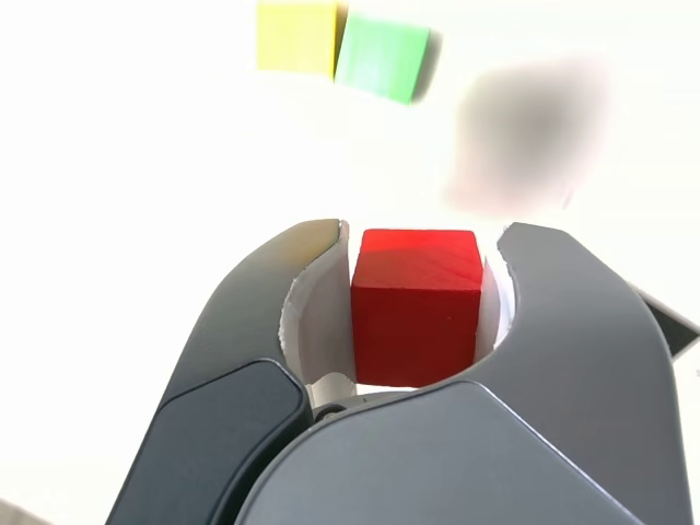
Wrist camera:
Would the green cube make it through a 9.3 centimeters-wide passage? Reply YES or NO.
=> YES
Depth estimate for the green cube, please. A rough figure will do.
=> 22 centimeters
